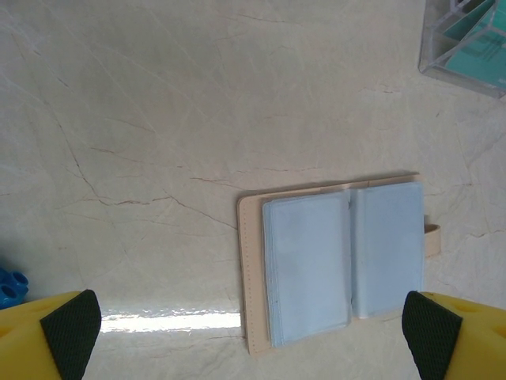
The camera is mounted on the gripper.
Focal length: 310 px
how long the card holder at (306, 229) is? Roughly is fine.

10cm

Find the depth of the card holder at (306, 229). Roughly is fine.

20cm

